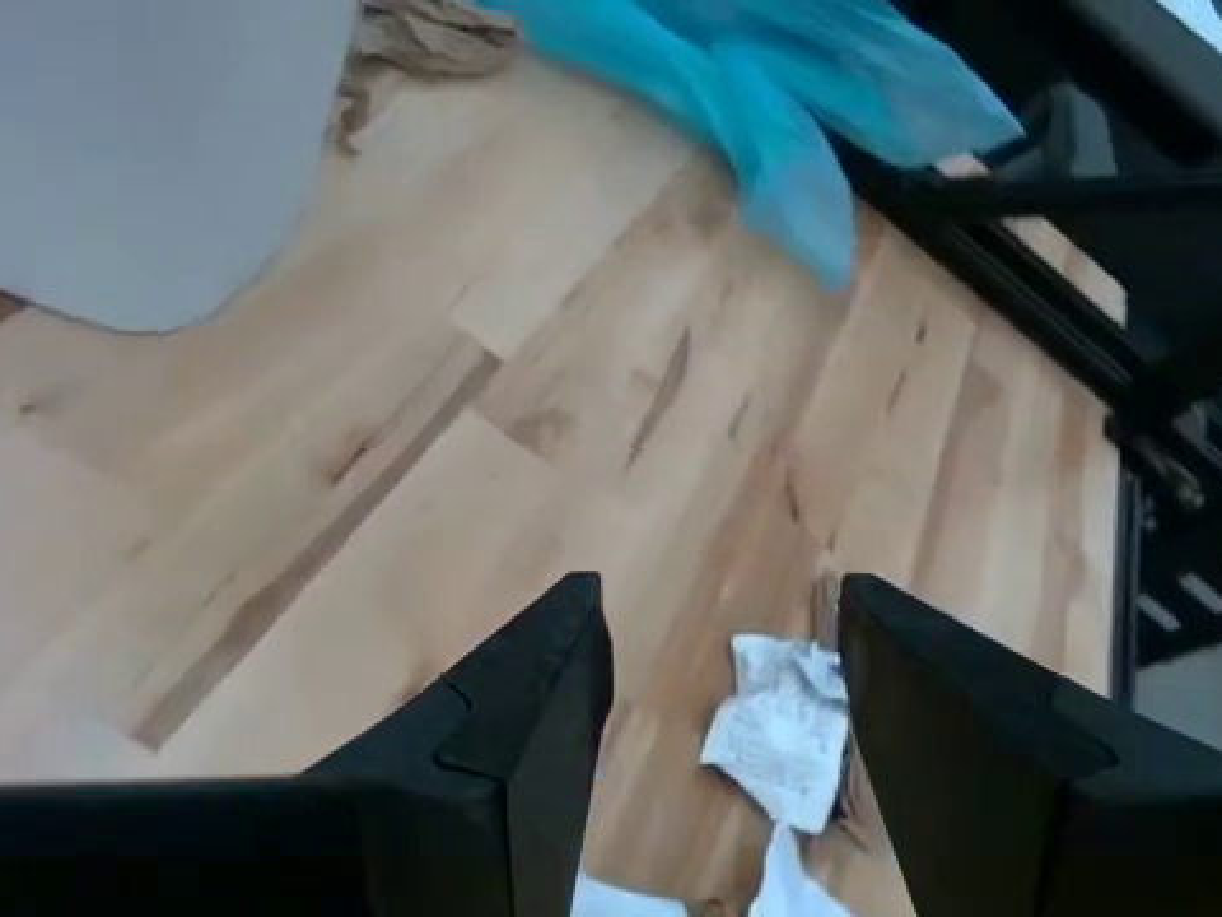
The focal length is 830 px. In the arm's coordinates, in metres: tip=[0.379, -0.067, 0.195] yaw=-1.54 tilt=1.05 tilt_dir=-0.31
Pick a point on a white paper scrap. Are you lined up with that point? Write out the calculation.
White paper scrap: at (780, 729)
Going straight down, the gripper lands at: (364, 848)
Offset right in the image ≈ 0.145 m
Offset up in the image ≈ 0.052 m
Image right, in the arm's axes = (cos(yaw), sin(yaw)) = (cos(-1.54), sin(-1.54)) = (0.031, -1.000)
Image up, in the arm's axes = (-sin(yaw), cos(yaw)) = (1.000, 0.031)
Move = offset right · image right + offset up · image up = 0.145 · (0.031, -1.000) + 0.052 · (1.000, 0.031) = (0.056, -0.143) m
Target = tip + move = (0.379, -0.067) + (0.056, -0.143) = (0.435, -0.210) m
Distance to move = √(0.056² + (-0.143)²) = 0.154 m
Lined up (within 0.02 m)? 0.154 ≥ 0.02, so no
